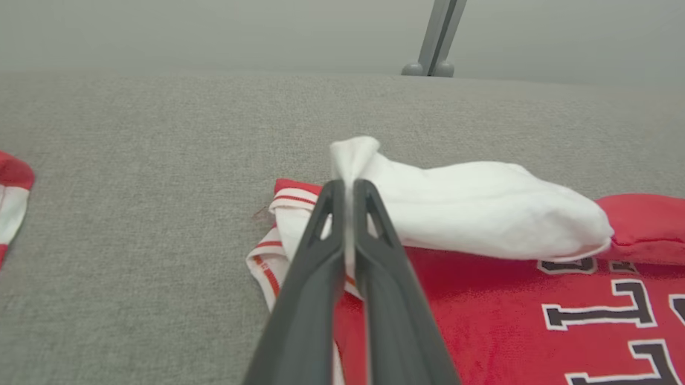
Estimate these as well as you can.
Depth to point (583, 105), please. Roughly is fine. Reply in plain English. The distance between the camera and point (583, 105) comes out to 0.37 metres.
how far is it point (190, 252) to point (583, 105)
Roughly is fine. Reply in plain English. A string stretched from point (190, 252) to point (583, 105) would measure 0.40 metres.
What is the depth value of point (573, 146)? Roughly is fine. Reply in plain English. The distance between the lens and point (573, 146) is 0.30 metres.
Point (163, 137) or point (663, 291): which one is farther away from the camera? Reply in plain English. Given point (163, 137) and point (663, 291), the farther one from the lens is point (163, 137).
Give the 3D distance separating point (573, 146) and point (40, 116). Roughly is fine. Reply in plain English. The 3D distance between point (573, 146) and point (40, 116) comes to 0.43 metres.
